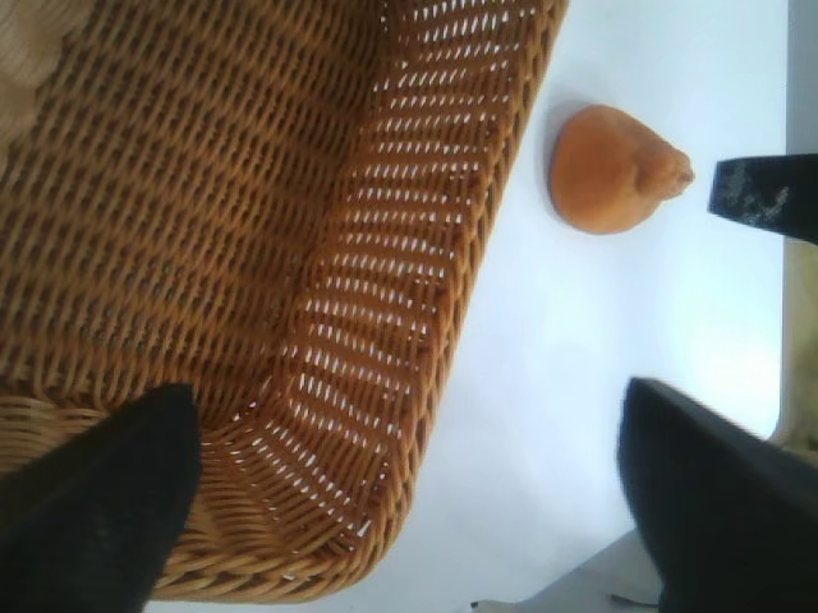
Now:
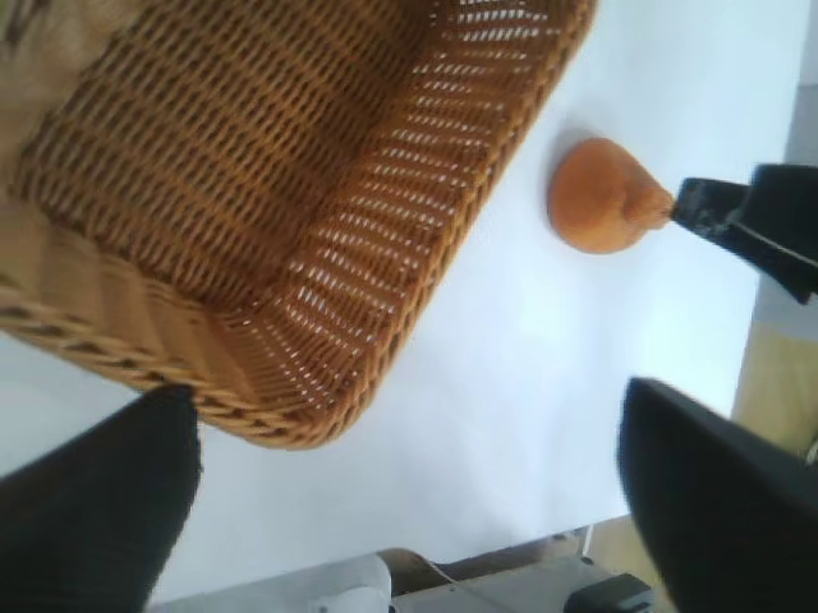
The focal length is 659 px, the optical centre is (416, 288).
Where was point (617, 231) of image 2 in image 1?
[633, 207]
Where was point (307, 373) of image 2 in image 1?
[329, 483]
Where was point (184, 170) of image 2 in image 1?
[133, 281]
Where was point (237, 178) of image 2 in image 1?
[198, 271]
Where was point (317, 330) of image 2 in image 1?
[329, 426]
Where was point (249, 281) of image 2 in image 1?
[241, 383]
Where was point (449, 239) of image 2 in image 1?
[457, 291]
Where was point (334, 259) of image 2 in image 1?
[330, 336]
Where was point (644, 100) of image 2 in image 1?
[633, 48]
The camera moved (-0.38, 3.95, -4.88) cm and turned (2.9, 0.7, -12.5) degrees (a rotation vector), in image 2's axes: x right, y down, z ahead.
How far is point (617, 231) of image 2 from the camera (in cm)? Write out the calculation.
Match in image 1: (633, 207)
Lens distortion: small
With the camera's turn undone = (633, 207) rotated by (-2.9, -0.7, 12.5) degrees = (632, 288)
Disparity in y = 288 - 231 = 57 px
Pixels from centre = 288 - 288 = 0 px
Depth = (focal length * move down - pixels from centre * move ahead) / disparity = (659 * 3.95 - 0 * (-4.88)) / 57 = (2603.05 - 0) / 57 = 2603.05 / 57 = 45.7 cm
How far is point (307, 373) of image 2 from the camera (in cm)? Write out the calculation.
Match in image 1: (329, 483)
Lens distortion: small
With the camera's turn undone = (329, 483) rotated by (-2.9, -0.7, 12.5) degrees = (275, 495)
Disparity in y = 495 - 373 = 122 px
Pixels from centre = 495 - 288 = 207 px
Depth = (focal length * move down - pixels from centre * move ahead) / disparity = (659 * 3.95 - 207 * (-4.88)) / 122 = (2603.05 - (-1010.16)) / 122 = 3613.21 / 122 = 29.6 cm
